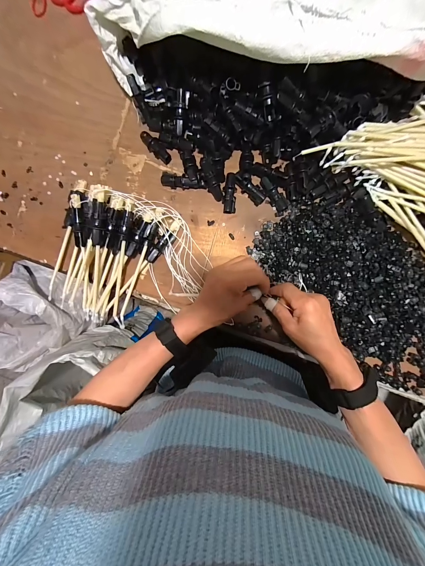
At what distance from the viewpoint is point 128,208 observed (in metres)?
0.39

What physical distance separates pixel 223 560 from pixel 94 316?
37.8cm

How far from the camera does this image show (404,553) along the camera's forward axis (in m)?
0.17

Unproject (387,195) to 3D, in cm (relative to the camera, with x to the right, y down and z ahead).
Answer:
(27.9, -13.9, 38.0)

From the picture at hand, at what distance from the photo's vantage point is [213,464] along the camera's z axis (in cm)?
18.3

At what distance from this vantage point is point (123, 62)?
1.330 feet

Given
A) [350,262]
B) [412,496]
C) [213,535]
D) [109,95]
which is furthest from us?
[109,95]

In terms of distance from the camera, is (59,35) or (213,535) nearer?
(213,535)

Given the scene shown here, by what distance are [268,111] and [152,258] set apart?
29.5cm

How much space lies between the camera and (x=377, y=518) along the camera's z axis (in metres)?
0.18

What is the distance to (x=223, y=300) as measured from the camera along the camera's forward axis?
0.32 metres

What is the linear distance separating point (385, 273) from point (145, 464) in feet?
1.33

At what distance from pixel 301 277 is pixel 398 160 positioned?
221 mm

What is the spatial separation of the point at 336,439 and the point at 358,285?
23.9cm

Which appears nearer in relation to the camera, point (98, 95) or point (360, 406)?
point (360, 406)

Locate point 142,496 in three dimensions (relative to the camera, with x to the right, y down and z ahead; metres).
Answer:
(-0.049, 0.149, 0.166)

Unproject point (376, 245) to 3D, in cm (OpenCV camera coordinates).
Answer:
(26.3, -6.0, 38.3)

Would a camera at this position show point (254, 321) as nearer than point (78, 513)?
No

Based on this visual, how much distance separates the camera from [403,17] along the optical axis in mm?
277

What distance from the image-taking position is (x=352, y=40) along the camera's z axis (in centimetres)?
27.2

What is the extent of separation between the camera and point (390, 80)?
33.8cm

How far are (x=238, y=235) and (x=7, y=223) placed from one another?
0.45m

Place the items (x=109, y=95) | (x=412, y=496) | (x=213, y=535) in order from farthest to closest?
(x=109, y=95), (x=412, y=496), (x=213, y=535)
